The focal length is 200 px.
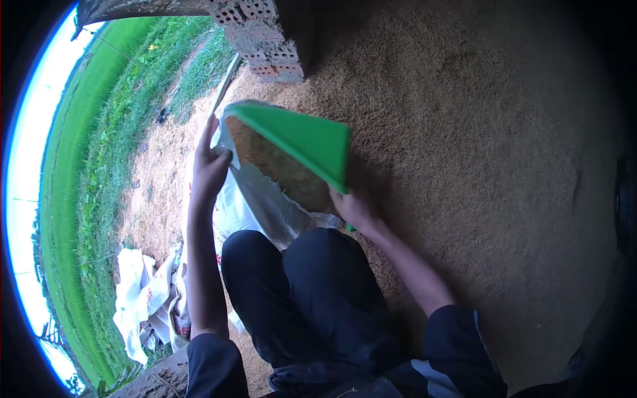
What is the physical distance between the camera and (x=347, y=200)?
44.7 cm

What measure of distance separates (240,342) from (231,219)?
0.545 m

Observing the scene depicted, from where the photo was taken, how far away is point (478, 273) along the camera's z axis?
526 millimetres

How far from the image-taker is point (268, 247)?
36.6cm

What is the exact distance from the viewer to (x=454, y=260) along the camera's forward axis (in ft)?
1.872

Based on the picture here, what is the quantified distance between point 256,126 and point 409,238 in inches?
22.50

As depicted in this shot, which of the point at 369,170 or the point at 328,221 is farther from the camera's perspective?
the point at 369,170

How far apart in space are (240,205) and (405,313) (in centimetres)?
57.9

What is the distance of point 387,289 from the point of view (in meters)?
0.597

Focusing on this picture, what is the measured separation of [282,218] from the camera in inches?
19.59

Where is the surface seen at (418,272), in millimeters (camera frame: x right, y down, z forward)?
(207, 145, 376)

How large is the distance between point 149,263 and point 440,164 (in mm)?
1736

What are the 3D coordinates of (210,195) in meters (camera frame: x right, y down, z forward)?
(-0.179, -0.013, 0.299)

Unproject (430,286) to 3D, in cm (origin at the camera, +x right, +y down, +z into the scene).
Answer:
(23.2, 17.3, 35.3)

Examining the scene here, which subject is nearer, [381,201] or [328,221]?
[328,221]

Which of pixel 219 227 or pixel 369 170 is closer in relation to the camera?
pixel 219 227

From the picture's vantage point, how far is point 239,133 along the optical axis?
43.9 cm

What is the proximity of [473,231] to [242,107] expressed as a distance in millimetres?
771

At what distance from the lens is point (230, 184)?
0.441 metres

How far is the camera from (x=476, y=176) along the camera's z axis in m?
0.562

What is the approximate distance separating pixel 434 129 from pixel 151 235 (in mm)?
1790
